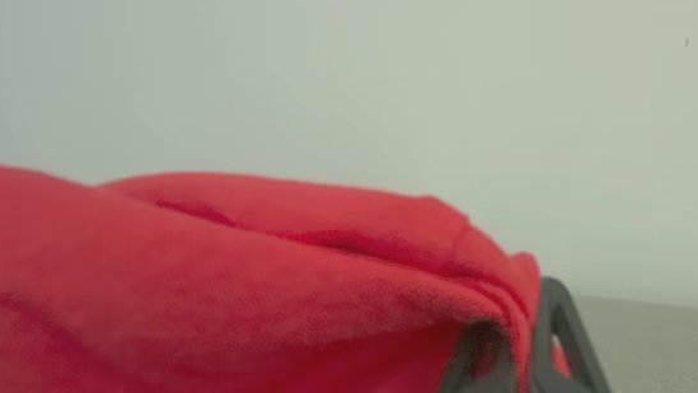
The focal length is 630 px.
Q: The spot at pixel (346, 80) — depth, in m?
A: 0.597 metres
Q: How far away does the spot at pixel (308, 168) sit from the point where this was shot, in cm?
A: 63.1 centimetres
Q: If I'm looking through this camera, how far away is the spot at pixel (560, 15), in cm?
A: 54.9 centimetres
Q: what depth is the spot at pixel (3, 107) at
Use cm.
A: 64.7 centimetres
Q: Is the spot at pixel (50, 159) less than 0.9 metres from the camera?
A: Yes
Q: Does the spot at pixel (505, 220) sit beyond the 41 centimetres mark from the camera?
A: Yes
